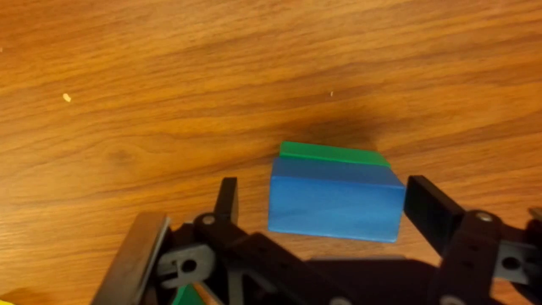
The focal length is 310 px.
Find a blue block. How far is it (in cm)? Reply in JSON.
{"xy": [336, 207], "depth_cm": 15.3}
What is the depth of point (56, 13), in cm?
19.3
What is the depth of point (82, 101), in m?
0.206
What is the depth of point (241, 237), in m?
0.098
